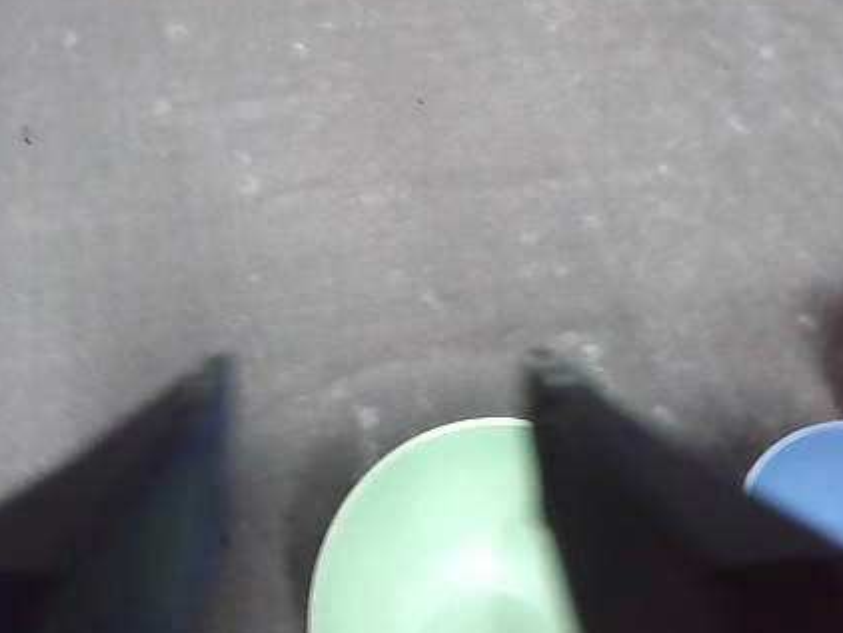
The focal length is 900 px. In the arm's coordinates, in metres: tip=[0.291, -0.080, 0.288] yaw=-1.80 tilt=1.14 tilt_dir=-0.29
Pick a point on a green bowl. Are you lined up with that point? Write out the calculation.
Green bowl: at (436, 582)
Where the gripper would land if it went straight down: below the image
Offset right in the image ≈ 0.055 m
Offset up in the image ≈ 0.077 m
Image right, in the arm's axes = (cos(yaw), sin(yaw)) = (cos(-1.80), sin(-1.80)) = (-0.227, -0.974)
Image up, in the arm's axes = (-sin(yaw), cos(yaw)) = (0.974, -0.227)
Move = offset right * image right + offset up * image up = 0.055 * (-0.227, -0.974) + 0.077 * (0.974, -0.227) = (0.063, -0.071) m
New position = tip + move = (0.291, -0.080) + (0.063, -0.071) = (0.354, -0.151) m
Length of the move = sqrt(0.063^2 + (-0.071)^2) = 0.095 m
Lined up (within 0.02 m)? 0.095 >= 0.02, so no
